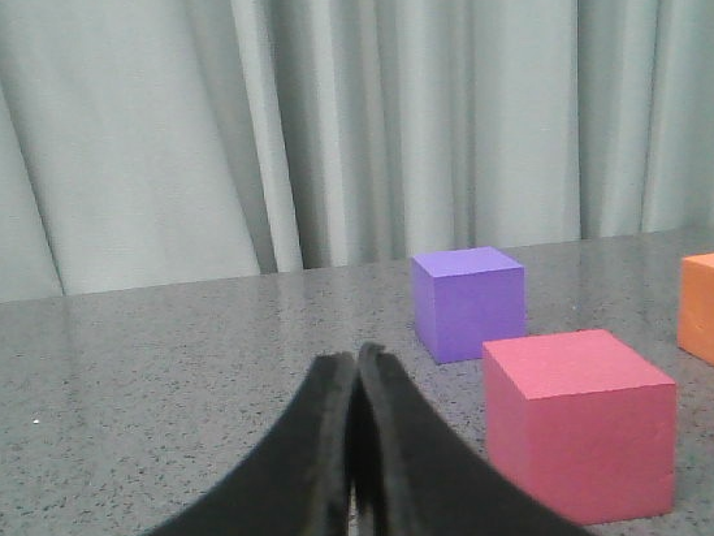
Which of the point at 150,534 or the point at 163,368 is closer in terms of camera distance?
the point at 150,534

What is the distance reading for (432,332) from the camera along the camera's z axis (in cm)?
42.8

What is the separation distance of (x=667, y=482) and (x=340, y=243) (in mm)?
464

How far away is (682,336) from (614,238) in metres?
0.307

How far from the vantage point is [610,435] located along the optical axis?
0.254m

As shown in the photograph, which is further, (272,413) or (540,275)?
(540,275)

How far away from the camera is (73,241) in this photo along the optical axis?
64.8cm

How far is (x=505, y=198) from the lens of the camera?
69.5cm

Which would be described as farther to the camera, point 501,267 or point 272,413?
point 501,267

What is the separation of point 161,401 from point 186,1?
39.5cm

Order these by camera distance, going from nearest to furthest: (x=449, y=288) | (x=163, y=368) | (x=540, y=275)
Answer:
1. (x=449, y=288)
2. (x=163, y=368)
3. (x=540, y=275)

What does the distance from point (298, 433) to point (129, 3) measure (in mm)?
608

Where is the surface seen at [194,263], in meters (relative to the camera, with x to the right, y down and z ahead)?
(-0.169, -0.005, 0.664)

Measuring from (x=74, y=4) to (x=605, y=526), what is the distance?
1.962 feet

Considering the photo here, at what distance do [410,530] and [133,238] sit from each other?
2.090 feet

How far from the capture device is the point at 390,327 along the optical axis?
496mm

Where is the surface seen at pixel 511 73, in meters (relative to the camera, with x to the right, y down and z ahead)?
(0.159, -0.200, 0.654)

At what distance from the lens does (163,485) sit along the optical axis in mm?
315

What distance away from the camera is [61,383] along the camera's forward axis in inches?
17.52

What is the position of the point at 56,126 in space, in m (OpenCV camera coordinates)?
(-0.291, -0.137, 0.616)

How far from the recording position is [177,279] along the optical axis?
0.667 m

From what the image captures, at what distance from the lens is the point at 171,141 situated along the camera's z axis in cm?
62.7

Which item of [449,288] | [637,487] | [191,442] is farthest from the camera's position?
[449,288]
